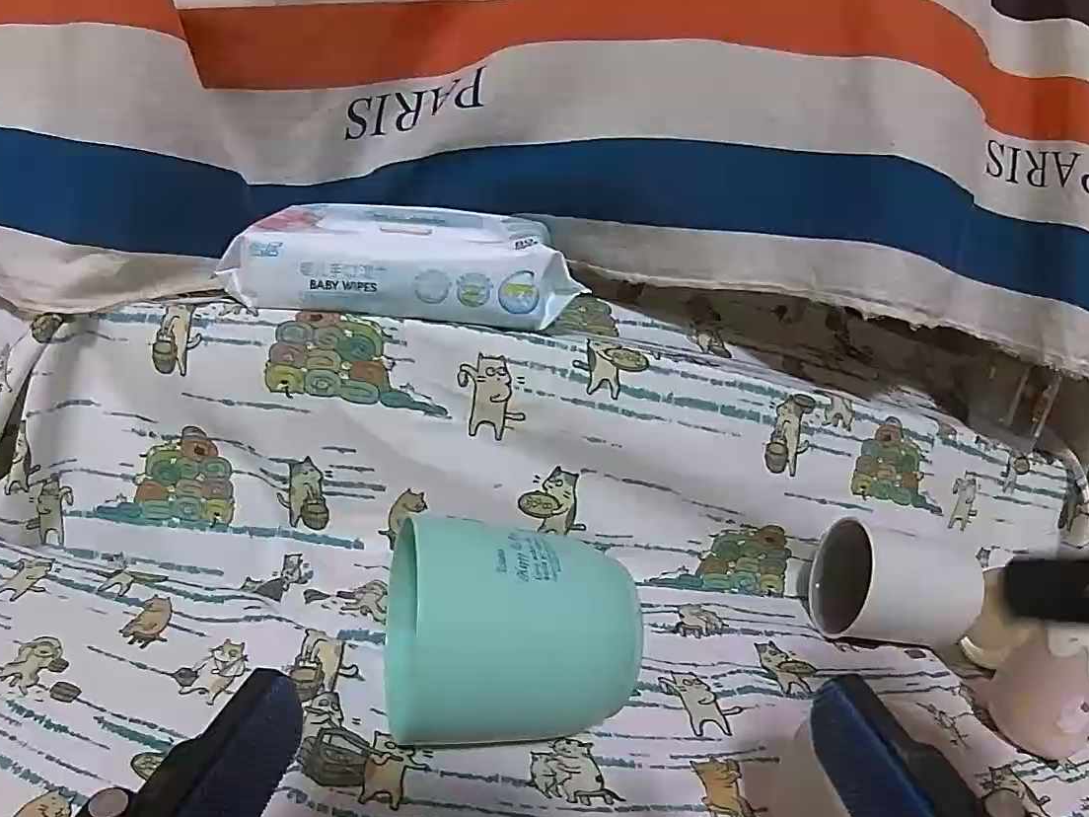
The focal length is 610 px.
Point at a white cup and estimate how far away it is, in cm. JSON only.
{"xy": [876, 586], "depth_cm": 33.4}
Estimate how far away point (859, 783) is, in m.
0.09
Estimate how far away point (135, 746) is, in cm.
18.6
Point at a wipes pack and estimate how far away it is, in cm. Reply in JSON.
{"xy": [394, 260], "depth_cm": 31.5}
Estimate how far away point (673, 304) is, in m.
0.50
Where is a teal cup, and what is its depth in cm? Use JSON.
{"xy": [514, 634], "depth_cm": 20.3}
